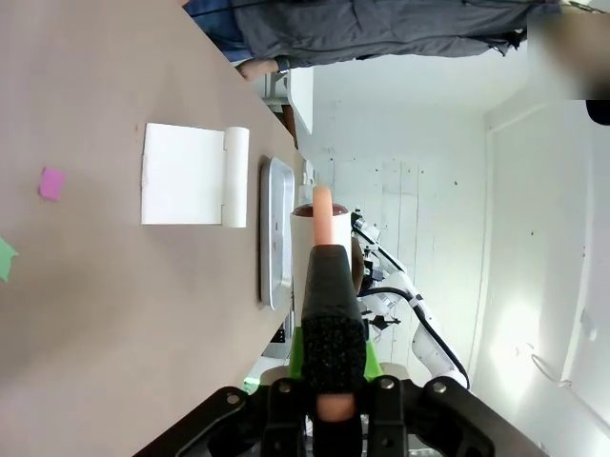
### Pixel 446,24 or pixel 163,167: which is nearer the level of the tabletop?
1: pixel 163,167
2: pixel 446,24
1

